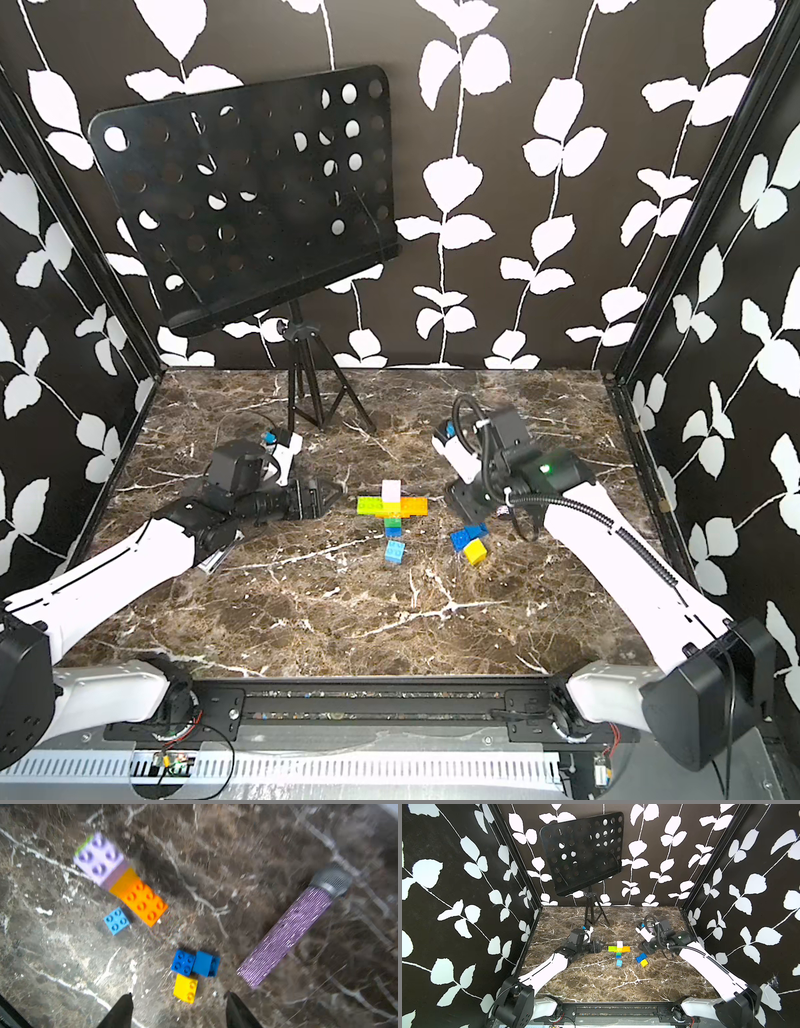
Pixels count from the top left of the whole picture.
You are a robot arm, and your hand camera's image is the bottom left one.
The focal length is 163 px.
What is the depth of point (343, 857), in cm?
31.1
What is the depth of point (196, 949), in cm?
28.6
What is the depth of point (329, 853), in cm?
31.2
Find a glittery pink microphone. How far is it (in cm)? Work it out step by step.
Location: (290, 931)
Opposite edges: (241, 977), (344, 869)
Apparent size = √((344 - 241)² + (977 - 869)²) = 149 px
Physical size ≈ 22.8 cm
Depth = focal length · physical size / apparent size = 163 · 22.8 / 149 = 24.9 cm
